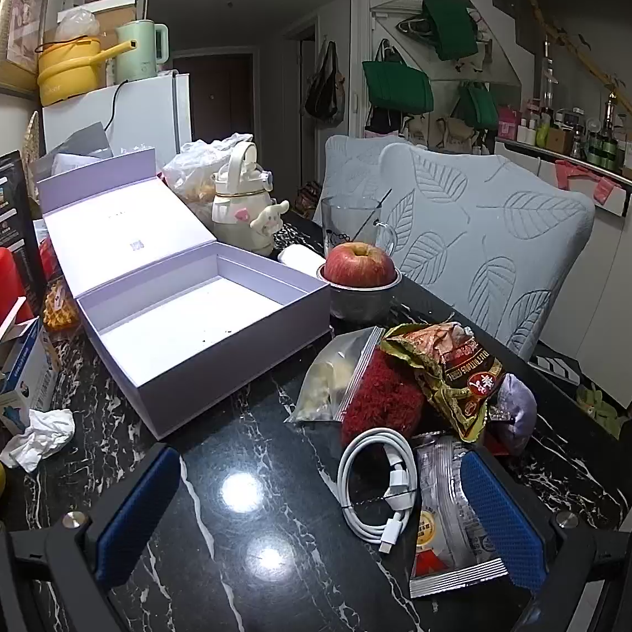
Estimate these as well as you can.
Q: Someone says the snack packet seen at (455, 371) is farther from the camera than the red apple seen at (357, 263). Are they right?
A: no
Q: If I drag the red apple seen at (357, 263) straight away from the snack packet seen at (455, 371), which way does it move in the image, left or right?
A: left
Q: Should I advise someone starting from the red apple seen at (357, 263) to search to the left in the image for the snack packet seen at (455, 371)?
A: no
Q: In a camera coordinate system whose z axis points into the scene, would the red apple seen at (357, 263) sit at a higher z than the snack packet seen at (455, 371)?
A: yes
Q: A horizontal line sweeps down the photo from the top edge. Which of the snack packet seen at (455, 371) or the red apple seen at (357, 263) does it touch first?
A: the red apple
